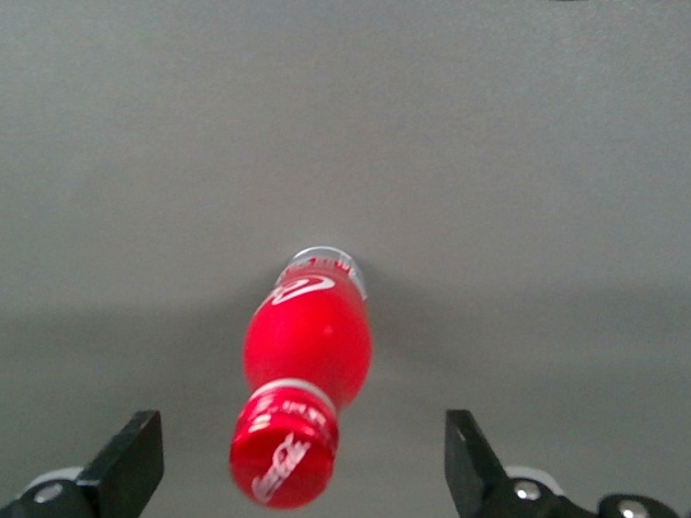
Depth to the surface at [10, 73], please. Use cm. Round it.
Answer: About 28 cm from the camera.
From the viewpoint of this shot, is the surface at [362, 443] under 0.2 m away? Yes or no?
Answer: no
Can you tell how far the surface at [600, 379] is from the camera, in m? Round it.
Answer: Roughly 0.32 m.
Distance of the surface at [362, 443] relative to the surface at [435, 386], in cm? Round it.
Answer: Close to 6 cm.
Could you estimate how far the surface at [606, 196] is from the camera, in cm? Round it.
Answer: Close to 30 cm.
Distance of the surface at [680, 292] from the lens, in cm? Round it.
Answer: 31 cm.
